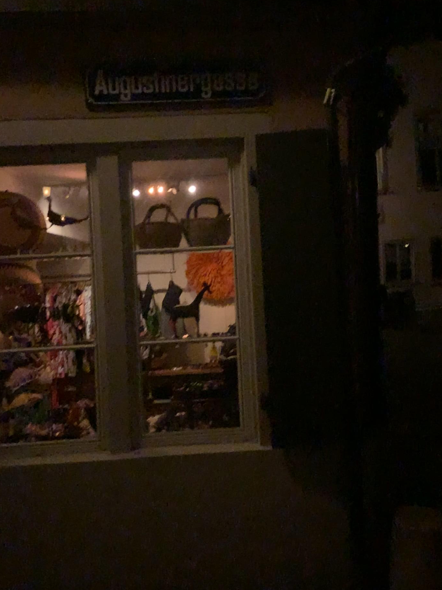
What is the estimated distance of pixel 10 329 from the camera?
273 cm

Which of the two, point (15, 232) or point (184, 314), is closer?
point (184, 314)

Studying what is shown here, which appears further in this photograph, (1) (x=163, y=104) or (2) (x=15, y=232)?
(2) (x=15, y=232)

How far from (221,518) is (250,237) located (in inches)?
54.5

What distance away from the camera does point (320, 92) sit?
2587 mm

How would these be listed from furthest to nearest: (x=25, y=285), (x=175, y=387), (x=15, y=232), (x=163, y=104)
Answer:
(x=15, y=232) → (x=25, y=285) → (x=175, y=387) → (x=163, y=104)

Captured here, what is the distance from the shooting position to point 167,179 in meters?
4.18

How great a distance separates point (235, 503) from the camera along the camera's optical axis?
8.33ft

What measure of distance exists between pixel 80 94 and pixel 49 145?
29 centimetres

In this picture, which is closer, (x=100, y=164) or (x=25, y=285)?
(x=100, y=164)

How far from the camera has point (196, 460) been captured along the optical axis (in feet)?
8.43

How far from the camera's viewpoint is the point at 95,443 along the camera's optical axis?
8.47 ft

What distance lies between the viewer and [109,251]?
2566 mm

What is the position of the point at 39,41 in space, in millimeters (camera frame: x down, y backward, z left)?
(-1227, -2479, 878)

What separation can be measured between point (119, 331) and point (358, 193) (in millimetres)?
1398

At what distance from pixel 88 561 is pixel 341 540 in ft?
4.06

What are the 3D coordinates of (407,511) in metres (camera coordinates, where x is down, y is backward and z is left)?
(1.01, -2.43, -0.87)

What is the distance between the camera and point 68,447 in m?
2.57

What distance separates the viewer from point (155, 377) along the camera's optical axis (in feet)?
8.72

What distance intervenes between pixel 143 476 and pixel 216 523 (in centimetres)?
42

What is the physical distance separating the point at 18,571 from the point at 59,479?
47 cm

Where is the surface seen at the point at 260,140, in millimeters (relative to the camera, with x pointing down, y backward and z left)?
(-769, -2564, -193)

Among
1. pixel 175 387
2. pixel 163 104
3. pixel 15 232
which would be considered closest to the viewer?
pixel 163 104
